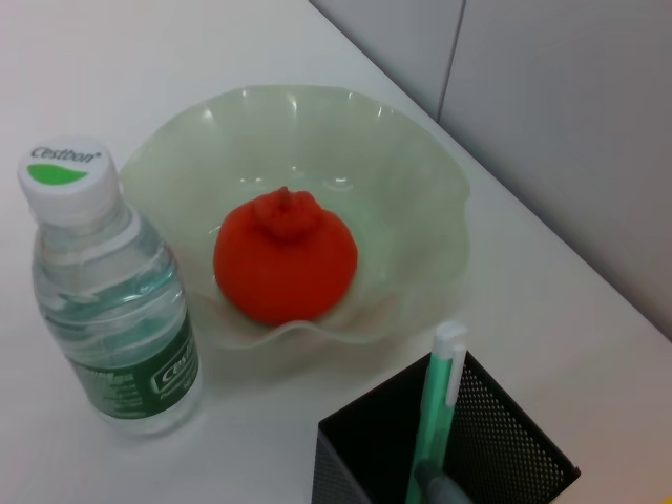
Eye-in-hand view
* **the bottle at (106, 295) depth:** 0.255m.
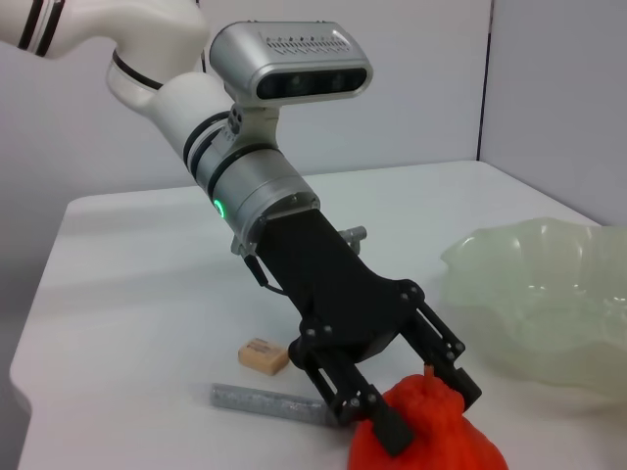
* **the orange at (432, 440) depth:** 0.285m.
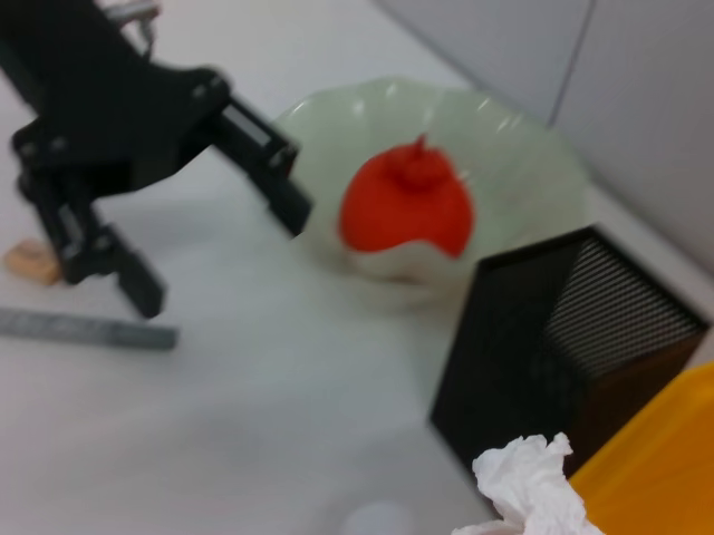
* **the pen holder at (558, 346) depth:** 0.260m.
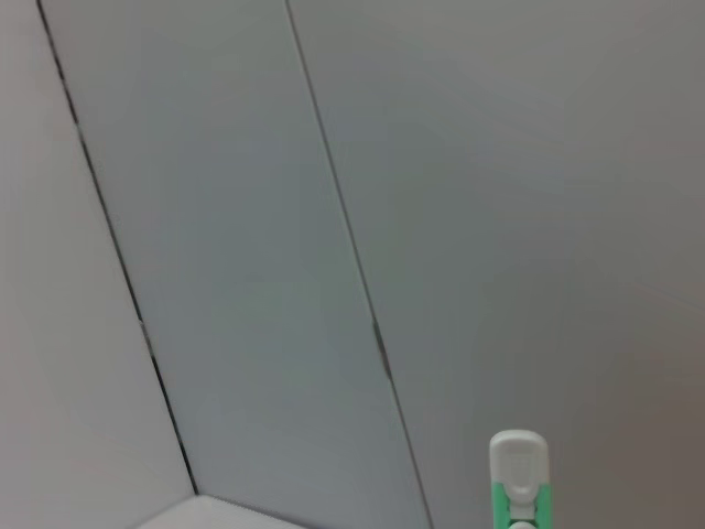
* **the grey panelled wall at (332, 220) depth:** 0.523m.
